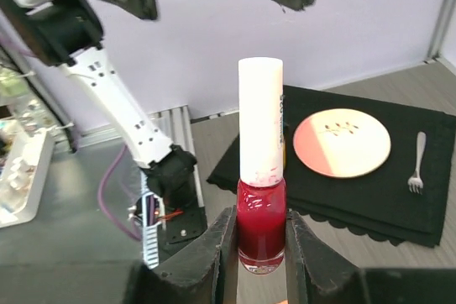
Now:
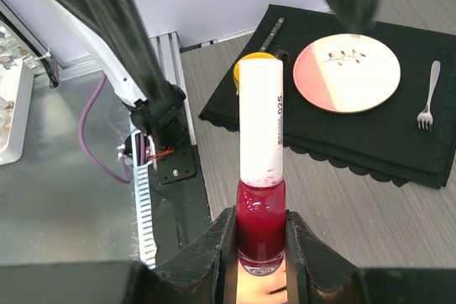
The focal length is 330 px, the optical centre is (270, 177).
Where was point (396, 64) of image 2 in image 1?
[386, 134]
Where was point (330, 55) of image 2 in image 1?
[326, 126]
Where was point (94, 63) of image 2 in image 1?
[113, 131]
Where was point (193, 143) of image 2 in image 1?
[201, 205]
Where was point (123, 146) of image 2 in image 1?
[133, 207]
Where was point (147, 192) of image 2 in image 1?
[155, 252]
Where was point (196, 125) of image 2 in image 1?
[203, 188]
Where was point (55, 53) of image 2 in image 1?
[77, 123]
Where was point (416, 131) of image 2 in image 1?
[408, 194]
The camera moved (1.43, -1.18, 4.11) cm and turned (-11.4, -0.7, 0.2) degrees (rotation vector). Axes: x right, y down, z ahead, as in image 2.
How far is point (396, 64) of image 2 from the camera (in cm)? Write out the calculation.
Same point in image 1: (386, 134)
Lens distortion: small
With the camera's turn undone = (386, 134) rotated by (11.4, 0.7, -0.2) degrees = (396, 64)
Parallax in x = 396 − 396 = 0 px, too small to triangulate
Depth ≈ 64.5 cm
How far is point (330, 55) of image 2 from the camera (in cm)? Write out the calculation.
Same point in image 1: (326, 126)
Lens distortion: small
With the camera's turn undone = (326, 126) rotated by (11.4, 0.7, -0.2) degrees = (333, 55)
Parallax in x = 333 − 330 = 3 px, too small to triangulate
Depth ≈ 68.4 cm
